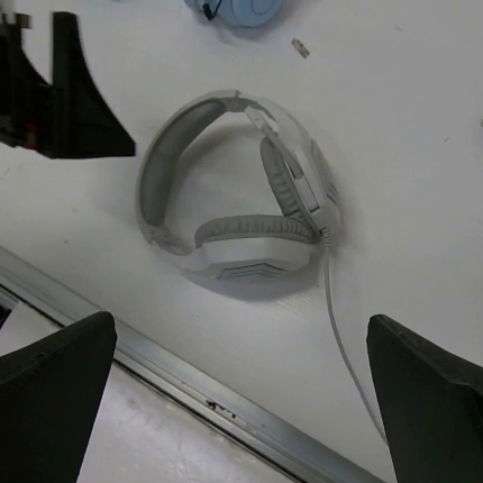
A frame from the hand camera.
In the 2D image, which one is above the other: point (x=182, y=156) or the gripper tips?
point (x=182, y=156)

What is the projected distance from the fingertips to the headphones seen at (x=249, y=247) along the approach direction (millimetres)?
177

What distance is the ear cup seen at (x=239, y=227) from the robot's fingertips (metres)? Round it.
0.24

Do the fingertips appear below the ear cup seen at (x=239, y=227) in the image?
yes

